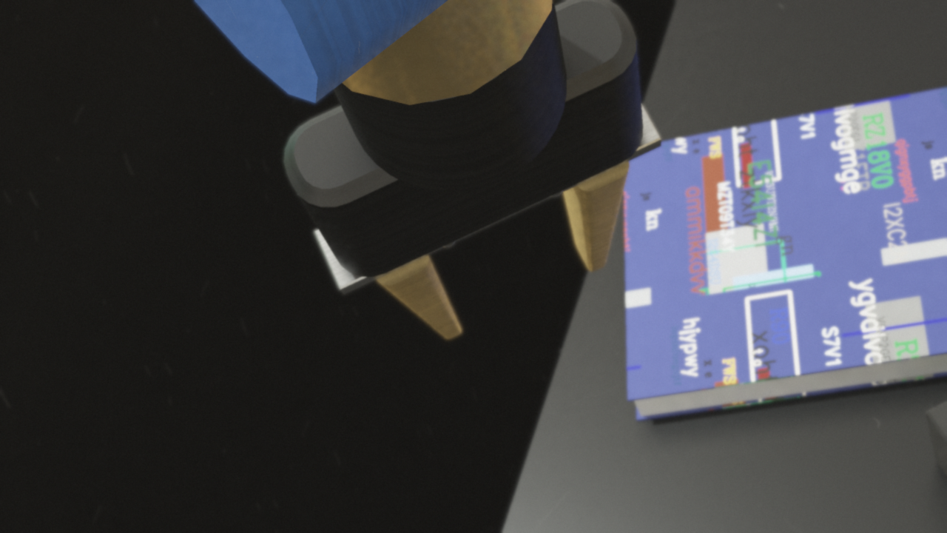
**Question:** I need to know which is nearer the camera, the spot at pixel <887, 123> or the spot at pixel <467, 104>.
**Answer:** the spot at pixel <467, 104>

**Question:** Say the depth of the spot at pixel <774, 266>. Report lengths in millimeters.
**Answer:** 752 mm

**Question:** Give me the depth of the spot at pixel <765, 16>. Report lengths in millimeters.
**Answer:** 876 mm

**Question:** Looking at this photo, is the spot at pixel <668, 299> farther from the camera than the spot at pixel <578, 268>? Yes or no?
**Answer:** no

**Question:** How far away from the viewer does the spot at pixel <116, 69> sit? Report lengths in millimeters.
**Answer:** 1037 mm

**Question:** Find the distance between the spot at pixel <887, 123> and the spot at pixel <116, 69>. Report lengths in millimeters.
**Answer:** 488 mm

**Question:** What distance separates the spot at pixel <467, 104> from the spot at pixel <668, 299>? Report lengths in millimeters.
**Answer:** 404 mm

